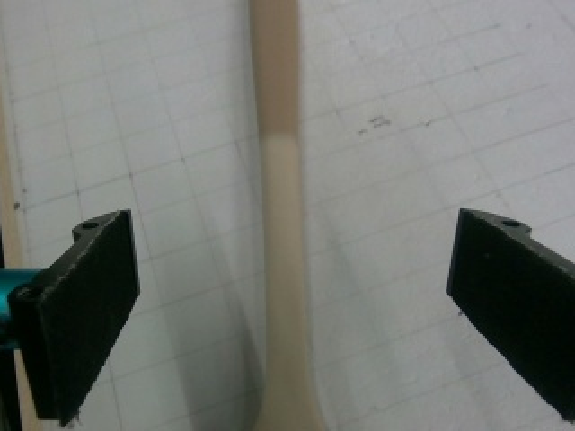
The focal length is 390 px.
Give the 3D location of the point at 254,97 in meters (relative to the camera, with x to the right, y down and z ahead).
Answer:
(-0.016, -0.054, 0.179)

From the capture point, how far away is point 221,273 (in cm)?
14.9

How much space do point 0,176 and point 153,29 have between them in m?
0.102

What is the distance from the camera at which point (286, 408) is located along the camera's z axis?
0.440 ft

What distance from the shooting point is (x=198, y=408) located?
132 millimetres

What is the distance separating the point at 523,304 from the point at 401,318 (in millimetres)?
69

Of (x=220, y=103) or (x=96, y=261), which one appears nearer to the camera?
(x=96, y=261)

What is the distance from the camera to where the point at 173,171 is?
0.537 feet

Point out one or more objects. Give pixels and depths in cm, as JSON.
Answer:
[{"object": "beige slotted spoon", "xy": [279, 223], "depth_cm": 15.8}]

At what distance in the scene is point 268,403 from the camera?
13.5 centimetres

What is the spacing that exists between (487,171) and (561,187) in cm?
2.9

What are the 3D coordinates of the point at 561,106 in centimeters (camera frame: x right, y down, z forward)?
(12.1, -4.8, 18.4)

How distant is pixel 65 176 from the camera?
0.527ft

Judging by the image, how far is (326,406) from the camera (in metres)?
0.135

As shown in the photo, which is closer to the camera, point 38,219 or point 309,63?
point 38,219

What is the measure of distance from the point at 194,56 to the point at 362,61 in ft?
0.263

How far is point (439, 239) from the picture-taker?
0.521ft

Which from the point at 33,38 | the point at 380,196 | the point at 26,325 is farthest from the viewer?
the point at 33,38
